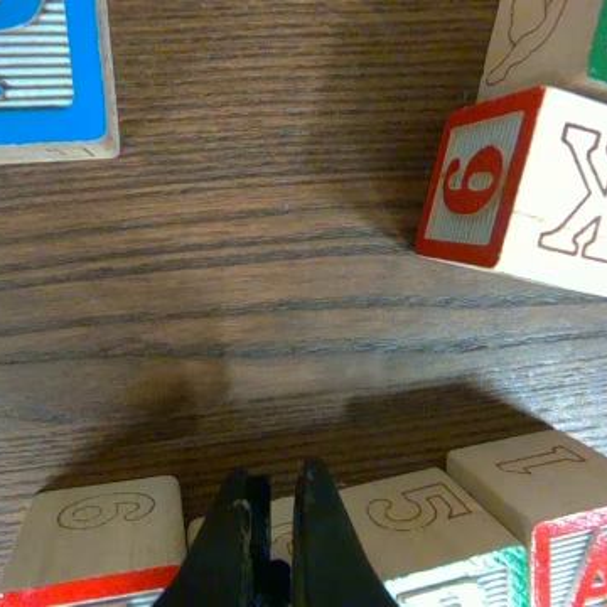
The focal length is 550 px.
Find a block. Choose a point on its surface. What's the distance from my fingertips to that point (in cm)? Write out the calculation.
Where the fingertips would meet: at (256, 498), depth ≈ 9.5 cm
Block: at (558, 171), depth ≈ 8.7 cm
Forward = object depth - fingertip depth = 8.7 - 9.5 = -0.8 cm
Right of the fingertips ≈ 4.9 cm
Down from the fingertips ≈ -5.5 cm
Distance = sqrt(forward^2 + right^2 + down^2) = sqrt((-0.8)^2 + 4.9^2 + (-5.5)^2) = 7.4 cm
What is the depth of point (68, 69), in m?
0.07
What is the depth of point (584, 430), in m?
0.13
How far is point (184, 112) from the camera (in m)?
0.10
